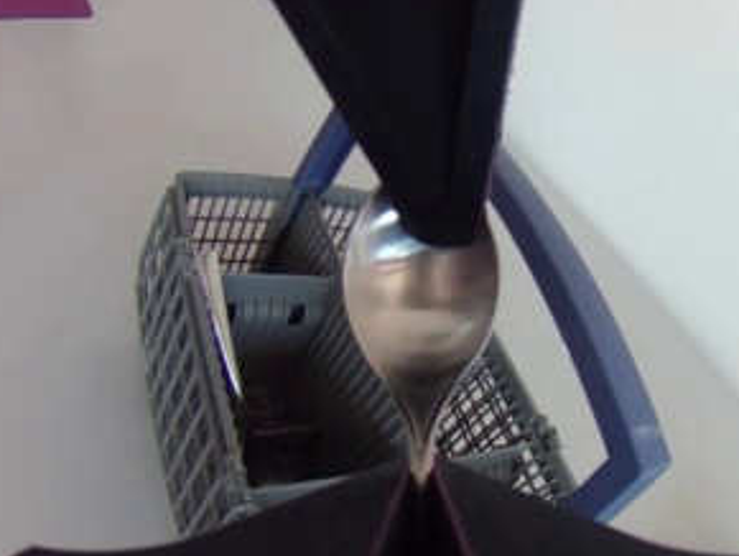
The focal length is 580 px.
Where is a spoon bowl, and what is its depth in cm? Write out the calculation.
Location: (421, 309)
Edge pixels: (348, 313), (479, 354)
Size in the image = sqrt((479 - 348)**2 + (354 - 313)**2) = 137 px
Actual size ~ 2.5 cm
Distance = focal length * actual size / size in the image = 580 * 2.5 / 137 = 10.6 cm
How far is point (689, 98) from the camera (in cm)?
66.9
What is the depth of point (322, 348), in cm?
28.8
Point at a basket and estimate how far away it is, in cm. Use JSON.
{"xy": [210, 322], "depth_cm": 22.6}
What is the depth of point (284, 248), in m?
0.309
